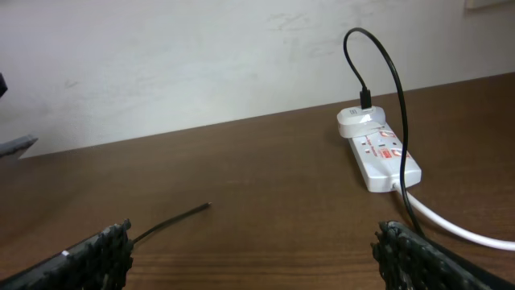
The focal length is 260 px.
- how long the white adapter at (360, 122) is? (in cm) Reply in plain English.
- Roughly 7.1 centimetres at its longest.
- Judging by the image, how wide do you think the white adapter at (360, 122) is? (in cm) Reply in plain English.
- roughly 4.3 centimetres
